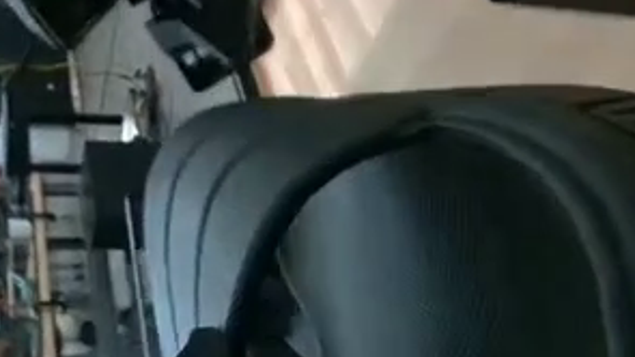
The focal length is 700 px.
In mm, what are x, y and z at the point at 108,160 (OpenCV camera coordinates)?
(-1170, -108, 3809)

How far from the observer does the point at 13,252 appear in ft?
12.906

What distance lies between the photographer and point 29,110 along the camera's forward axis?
4487 millimetres

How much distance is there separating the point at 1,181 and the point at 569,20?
13.988ft

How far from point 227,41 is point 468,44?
0.144m

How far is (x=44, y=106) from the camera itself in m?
4.656

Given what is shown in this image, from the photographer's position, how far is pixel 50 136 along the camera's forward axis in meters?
4.632

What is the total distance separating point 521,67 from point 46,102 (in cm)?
475.7

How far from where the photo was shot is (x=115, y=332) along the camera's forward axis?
152.27 inches

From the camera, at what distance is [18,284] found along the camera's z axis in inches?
152.36

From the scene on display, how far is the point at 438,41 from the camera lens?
0.441 m

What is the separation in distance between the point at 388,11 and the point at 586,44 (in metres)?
0.253

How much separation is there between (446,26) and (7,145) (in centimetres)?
428.2

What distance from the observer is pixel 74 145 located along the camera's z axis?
4764 millimetres

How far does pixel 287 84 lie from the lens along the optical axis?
74.8 cm

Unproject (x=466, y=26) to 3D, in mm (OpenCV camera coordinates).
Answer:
(79, -83, 420)

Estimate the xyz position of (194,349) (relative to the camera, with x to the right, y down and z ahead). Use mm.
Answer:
(-17, 23, 93)
